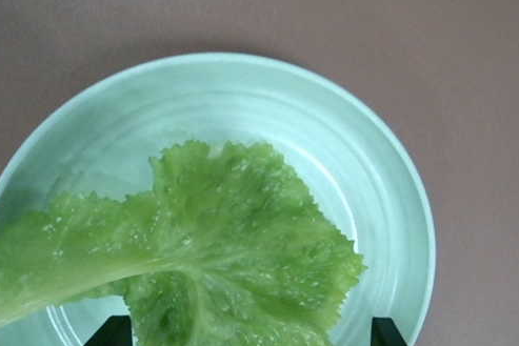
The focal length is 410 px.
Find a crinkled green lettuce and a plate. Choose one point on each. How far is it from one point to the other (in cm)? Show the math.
Crinkled green lettuce: pixel (233, 273), depth ≈ 18.5 cm
Plate: pixel (212, 97), depth ≈ 17.2 cm
Gap in the image plane ≈ 7.8 cm
Depth gap = 18.5 - 17.2 = 1.3 cm
Straight-line distance = √(gap in the image plane² + depth gap²) = √(7.8² + 1.3²) = 7.9 cm
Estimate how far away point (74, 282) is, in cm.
16.1
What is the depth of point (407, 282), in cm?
20.2
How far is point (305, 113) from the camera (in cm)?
17.9
